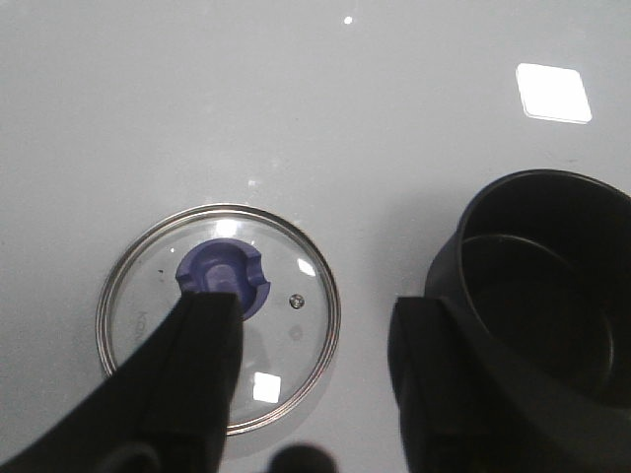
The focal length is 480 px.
How far does the pot at (537, 297) lie from the point of view of this shot? Answer in a sentence.
The camera is separated from the pot at (537, 297) by 39.4 cm.
What is the direct line distance between point (255, 224) and the pot at (537, 297)? Answer in a sentence.
The 3D distance between point (255, 224) and the pot at (537, 297) comes to 23.5 cm.
Need the closer of point (320, 409) and point (272, 150) to the camera. Answer in a sentence.
In this photo, of point (320, 409) and point (272, 150), the one closer to the camera is point (320, 409).
From the camera, how far is point (255, 224)? Answer in a sentence.
Relative to the camera, point (255, 224) sits at a depth of 39.7 cm.
Point (383, 74) or point (4, 371), which one's closer? Answer in a sentence.
Comparing point (4, 371) with point (383, 74), the nearer to the camera is point (4, 371).
Tell me the distance from the camera to point (494, 273). Answer in a sentence.
Measured from the camera, point (494, 273) is 40.0 cm away.
Along the viewing direction, how far away is point (69, 426)? Answer in a sentence.
The distance between the lens and point (69, 426) is 7.1 cm.
How distant is point (320, 409) from point (272, 150)? Answer in a sentence.
Point (320, 409) lies at a distance from point (272, 150) of about 22.1 cm.
